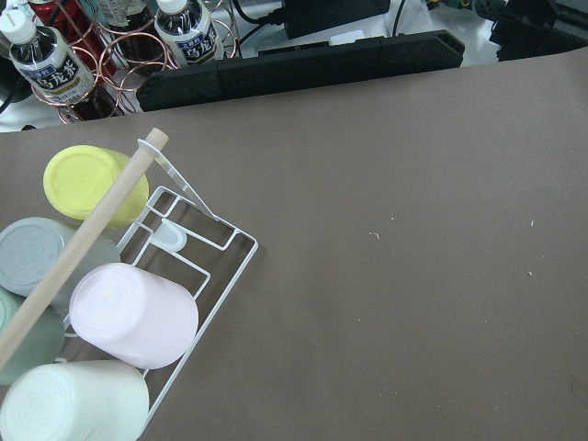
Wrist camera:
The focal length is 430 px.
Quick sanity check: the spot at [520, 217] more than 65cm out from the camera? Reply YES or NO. NO
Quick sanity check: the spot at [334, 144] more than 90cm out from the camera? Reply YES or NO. NO
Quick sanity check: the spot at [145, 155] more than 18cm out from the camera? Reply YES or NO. YES
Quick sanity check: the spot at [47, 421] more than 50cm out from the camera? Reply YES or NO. NO
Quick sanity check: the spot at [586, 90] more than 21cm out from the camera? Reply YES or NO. YES
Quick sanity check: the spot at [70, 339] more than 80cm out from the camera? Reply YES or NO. NO
